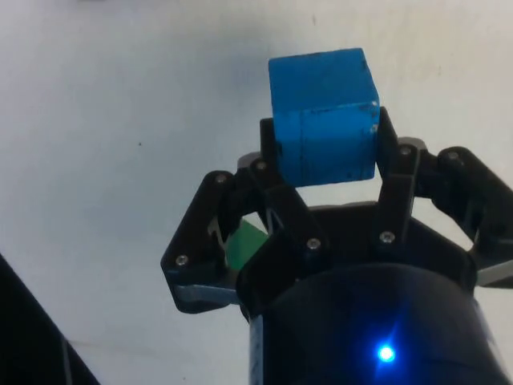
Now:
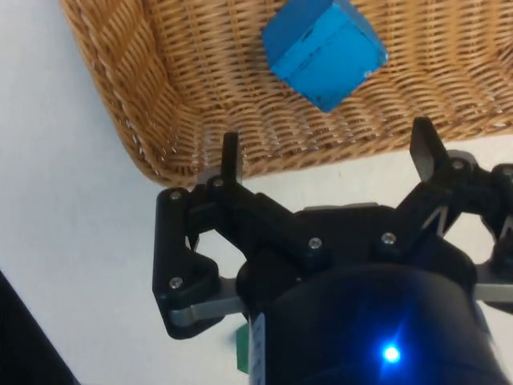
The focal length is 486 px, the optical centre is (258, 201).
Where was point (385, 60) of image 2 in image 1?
out of view
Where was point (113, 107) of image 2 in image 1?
out of view
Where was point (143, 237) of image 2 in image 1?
[81, 109]
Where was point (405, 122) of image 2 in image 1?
out of view
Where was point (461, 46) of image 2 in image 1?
out of view
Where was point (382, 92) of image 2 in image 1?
out of view
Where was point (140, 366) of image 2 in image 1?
[104, 282]
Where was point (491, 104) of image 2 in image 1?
out of view
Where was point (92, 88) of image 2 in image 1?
out of view
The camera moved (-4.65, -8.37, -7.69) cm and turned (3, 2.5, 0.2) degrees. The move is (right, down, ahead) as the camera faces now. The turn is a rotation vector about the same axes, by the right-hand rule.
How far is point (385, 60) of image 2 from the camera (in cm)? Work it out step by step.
In image 1: out of view, so can't triangulate
Estimated depth ≈ 28.0 cm
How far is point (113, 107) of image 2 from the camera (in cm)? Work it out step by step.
In image 1: out of view, so can't triangulate
Estimated depth ≈ 29.0 cm
